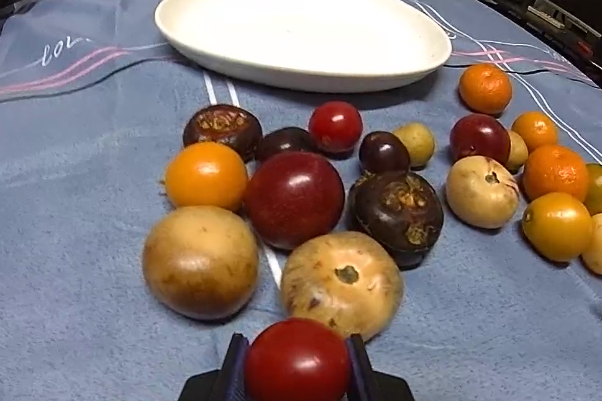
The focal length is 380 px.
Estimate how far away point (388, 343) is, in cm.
14.4
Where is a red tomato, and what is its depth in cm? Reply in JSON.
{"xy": [296, 361], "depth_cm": 9.8}
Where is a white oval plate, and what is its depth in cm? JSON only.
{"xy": [286, 30], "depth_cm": 30.8}
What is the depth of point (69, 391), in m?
0.12
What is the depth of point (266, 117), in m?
0.22
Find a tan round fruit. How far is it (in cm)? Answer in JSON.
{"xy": [199, 254], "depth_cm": 12.8}
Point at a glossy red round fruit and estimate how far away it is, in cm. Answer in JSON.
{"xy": [296, 195], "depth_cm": 14.8}
